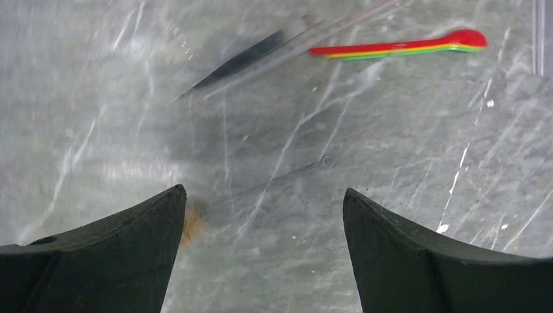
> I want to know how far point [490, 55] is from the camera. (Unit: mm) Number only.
230
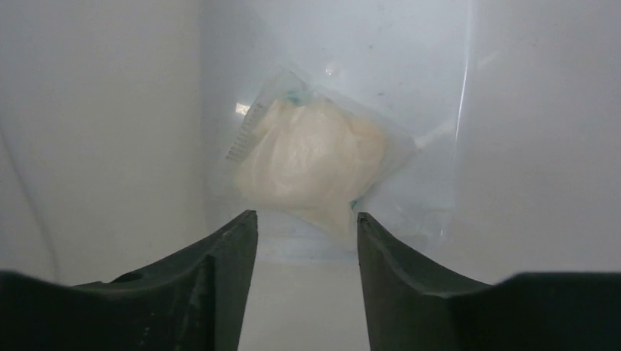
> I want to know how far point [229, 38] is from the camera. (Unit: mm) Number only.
223
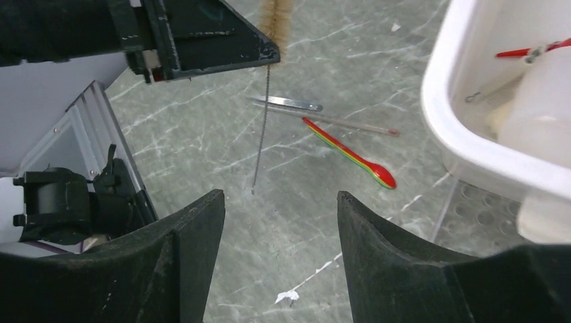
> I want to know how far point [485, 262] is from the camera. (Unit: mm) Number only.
40
